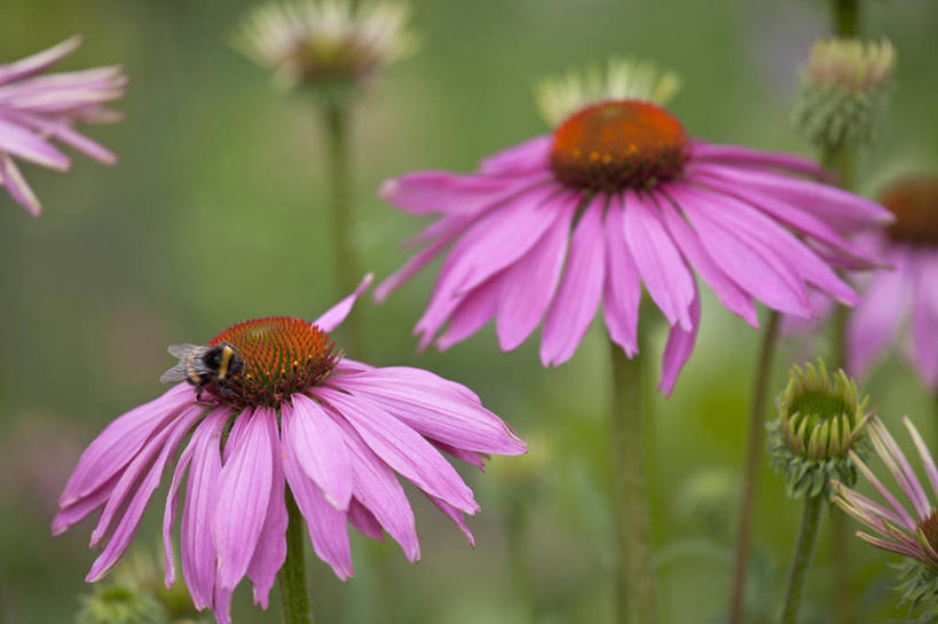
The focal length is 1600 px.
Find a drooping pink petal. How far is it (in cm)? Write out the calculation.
Position in the image: (203, 512)
Endpoints: (196, 608), (210, 413)
Size in pixels = √((210 - 196)² + (608 - 413)²) = 196 px
True size ≈ 3.4 cm
Depth = focal length · true size / size in pixels = 1600 · 3.4 / 196 = 27.8 cm
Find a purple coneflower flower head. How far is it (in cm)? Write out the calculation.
Position in the image: (623, 236)
Endpoints: (376, 291), (889, 218)
Size in pixels = √((889 - 376)² + (291 - 218)²) = 518 px
True size ≈ 10.8 cm
Depth = focal length · true size / size in pixels = 1600 · 10.8 / 518 = 33.4 cm
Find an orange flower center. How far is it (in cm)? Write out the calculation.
Position in the image: (619, 147)
Endpoints: (551, 153), (686, 140)
Size in pixels = √((686 - 551)² + (153 - 140)²) = 136 px
True size ≈ 3.0 cm
Depth = focal length · true size / size in pixels = 1600 · 3.0 / 136 = 35.3 cm
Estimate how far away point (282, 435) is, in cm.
28.6
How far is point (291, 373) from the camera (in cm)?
30.0
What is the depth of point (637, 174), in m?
0.35
